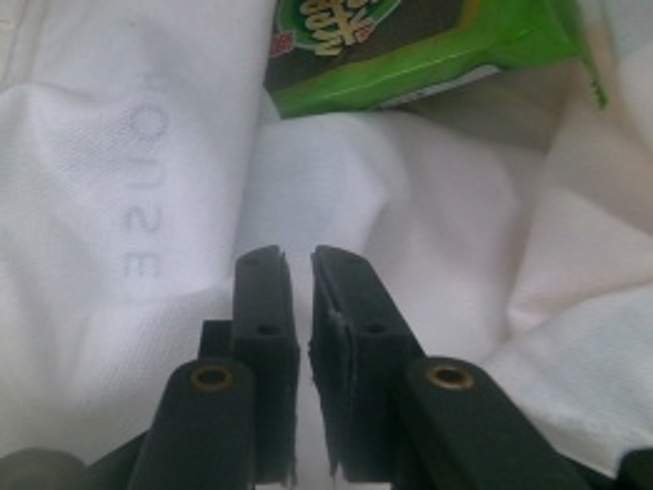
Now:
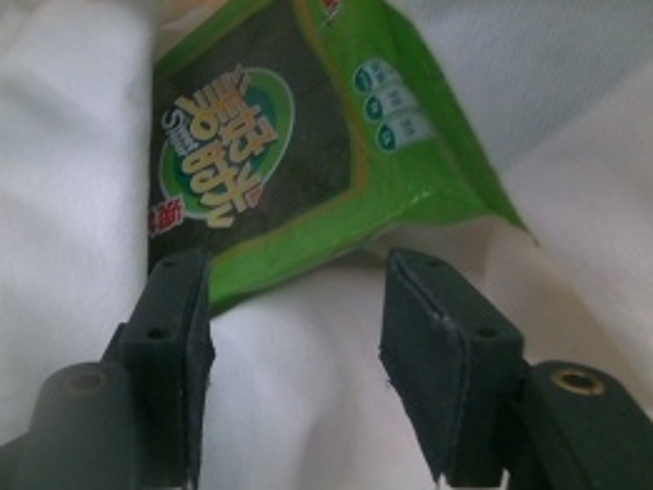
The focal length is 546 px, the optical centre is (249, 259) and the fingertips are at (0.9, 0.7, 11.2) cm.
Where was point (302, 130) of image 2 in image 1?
out of view
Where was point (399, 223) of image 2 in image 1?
[496, 56]
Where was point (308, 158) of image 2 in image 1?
[421, 6]
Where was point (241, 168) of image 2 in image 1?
[356, 13]
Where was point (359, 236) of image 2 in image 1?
[459, 60]
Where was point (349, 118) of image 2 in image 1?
out of view
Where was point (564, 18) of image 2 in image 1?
out of view
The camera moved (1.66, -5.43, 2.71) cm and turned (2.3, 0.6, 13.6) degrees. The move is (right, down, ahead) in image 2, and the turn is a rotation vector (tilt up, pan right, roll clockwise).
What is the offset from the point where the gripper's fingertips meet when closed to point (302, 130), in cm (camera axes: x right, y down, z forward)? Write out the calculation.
In image 1: out of view, so can't triangulate
Depth by eye: about 14.5 cm
Right of the camera = (x - centre x) * depth / focal length = (302 - 249) * 14.5 / 546 = 1.4 cm
Down from the camera = (y - centre y) * depth / focal length = (130 - 259) * 14.5 / 546 = -3.4 cm
From the fingertips = (right, down, depth) - fingertips = (1.4, -3.4, 14.5) - (0.9, 0.7, 11.2) = (0.5, -4.1, 3.3) cm
Between the fingers? no
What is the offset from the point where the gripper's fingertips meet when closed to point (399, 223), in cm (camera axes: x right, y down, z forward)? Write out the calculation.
In image 1: (496, 56)
Lens distortion: small
Corrected for the turn = (496, 56) rotated by (-2.3, -0.6, -13.6) degrees = (434, 31)
Shift in y = 31 - 223 = -192 px
Pixels from centre = 31 - 259 = -228 px
Depth = (focal length * move down - pixels from centre * move ahead) / shift = (546 * (-5.43) - (-228) * 2.71) / (-192) = (-2964.78 - (-617.88)) / (-192) = -2346.9 / (-192) = 12.2 cm
Right of the camera = (x - centre x) * depth / focal length = (399 - 249) * 12.2 / 546 = 3.4 cm
Down from the camera = (y - centre y) * depth / focal length = (223 - 259) * 12.2 / 546 = -0.8 cm
From the fingertips = (right, down, depth) - fingertips = (3.4, -0.8, 12.2) - (0.9, 0.7, 11.2) = (2.5, -1.5, 1.0) cm
Between the fingers? maybe
